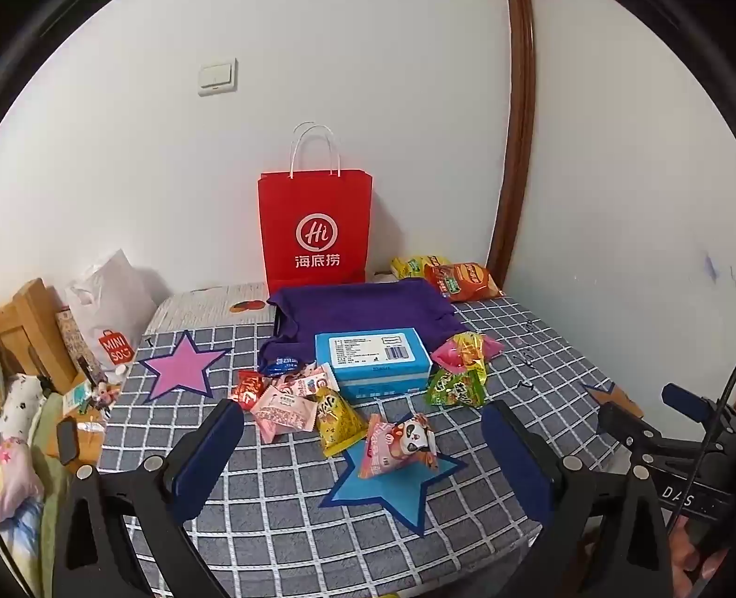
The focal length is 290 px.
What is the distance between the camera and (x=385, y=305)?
62.5cm

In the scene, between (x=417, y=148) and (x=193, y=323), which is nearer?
(x=193, y=323)

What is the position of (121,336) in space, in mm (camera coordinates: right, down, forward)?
(-580, 74, 485)

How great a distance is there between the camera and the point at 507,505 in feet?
0.778

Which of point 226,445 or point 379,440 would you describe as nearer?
point 226,445

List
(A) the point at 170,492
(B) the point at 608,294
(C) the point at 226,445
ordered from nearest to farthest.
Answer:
(A) the point at 170,492
(C) the point at 226,445
(B) the point at 608,294

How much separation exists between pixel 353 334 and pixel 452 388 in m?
0.166

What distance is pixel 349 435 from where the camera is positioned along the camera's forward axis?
1.049ft

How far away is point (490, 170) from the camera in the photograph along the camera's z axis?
74.0 centimetres

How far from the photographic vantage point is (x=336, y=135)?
585 mm

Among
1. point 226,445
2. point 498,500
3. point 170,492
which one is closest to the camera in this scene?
point 170,492

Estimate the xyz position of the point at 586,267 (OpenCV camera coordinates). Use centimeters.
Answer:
(55.5, -9.2, 57.3)

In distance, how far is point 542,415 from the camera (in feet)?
1.152

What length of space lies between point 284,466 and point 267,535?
0.296 ft

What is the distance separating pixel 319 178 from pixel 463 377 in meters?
0.432

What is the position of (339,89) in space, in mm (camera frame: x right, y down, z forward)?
(-62, -479, 525)

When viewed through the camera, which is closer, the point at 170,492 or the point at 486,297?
the point at 170,492

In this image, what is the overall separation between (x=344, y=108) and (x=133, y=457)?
0.761m

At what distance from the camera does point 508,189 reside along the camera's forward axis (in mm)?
757

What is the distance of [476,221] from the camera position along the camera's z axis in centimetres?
81.9

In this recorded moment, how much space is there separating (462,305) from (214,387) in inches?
21.22

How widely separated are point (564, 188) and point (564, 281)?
0.828ft

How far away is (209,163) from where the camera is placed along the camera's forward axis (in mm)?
524
